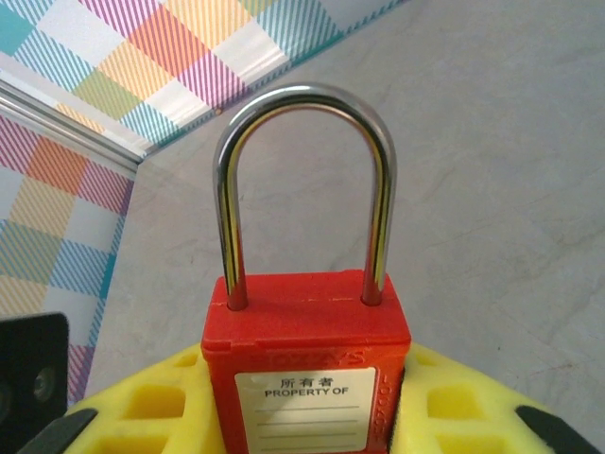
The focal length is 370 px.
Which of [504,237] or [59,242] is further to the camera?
[59,242]

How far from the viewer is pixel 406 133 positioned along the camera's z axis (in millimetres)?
381

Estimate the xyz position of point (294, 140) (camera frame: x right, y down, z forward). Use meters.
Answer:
(-0.005, -0.115, 0.485)

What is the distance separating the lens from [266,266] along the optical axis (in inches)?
16.97

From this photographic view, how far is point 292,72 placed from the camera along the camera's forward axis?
1.792 feet

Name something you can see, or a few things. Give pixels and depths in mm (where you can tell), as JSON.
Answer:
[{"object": "white label", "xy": [306, 411]}, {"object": "red padlock", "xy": [306, 326], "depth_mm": 74}]

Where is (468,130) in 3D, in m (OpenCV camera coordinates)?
(0.156, -0.089, 0.339)

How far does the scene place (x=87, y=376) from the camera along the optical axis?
0.624m

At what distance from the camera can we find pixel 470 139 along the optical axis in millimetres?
335

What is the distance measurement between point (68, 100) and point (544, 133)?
0.718 metres

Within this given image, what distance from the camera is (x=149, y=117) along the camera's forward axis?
2.256 ft

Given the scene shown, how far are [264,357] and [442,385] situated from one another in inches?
1.35

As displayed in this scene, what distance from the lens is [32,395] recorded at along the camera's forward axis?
108 mm

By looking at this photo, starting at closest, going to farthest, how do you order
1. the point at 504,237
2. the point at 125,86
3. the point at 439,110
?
the point at 504,237 → the point at 439,110 → the point at 125,86

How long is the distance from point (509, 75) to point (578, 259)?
0.180m

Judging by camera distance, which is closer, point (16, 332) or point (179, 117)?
point (16, 332)

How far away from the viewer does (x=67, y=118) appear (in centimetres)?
68.7

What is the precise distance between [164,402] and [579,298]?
0.906ft
